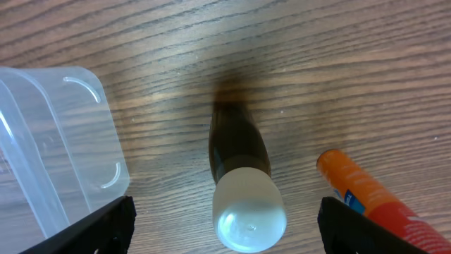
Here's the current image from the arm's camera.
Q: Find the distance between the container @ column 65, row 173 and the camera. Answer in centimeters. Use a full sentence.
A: Seen from the camera, the container @ column 65, row 173 lies at a depth of 20.5 centimetres.
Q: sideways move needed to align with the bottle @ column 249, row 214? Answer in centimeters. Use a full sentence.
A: To line the gripper up with the bottle @ column 249, row 214, it needs to move 1.0 centimetres right.
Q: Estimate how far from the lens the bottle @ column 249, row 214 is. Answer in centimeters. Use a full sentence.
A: The bottle @ column 249, row 214 sits 8.8 centimetres from the camera.
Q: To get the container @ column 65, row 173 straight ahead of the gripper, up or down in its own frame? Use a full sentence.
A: To aim directly at the container @ column 65, row 173, the end effector must shift, in its own frame, down.
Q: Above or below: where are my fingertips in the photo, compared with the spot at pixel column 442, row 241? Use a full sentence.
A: The fingertips appear above the spot at pixel column 442, row 241 in the photo.
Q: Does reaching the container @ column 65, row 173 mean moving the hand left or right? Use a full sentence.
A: Measured against the claw, the container @ column 65, row 173 lies left.
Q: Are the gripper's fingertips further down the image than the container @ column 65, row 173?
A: Yes.
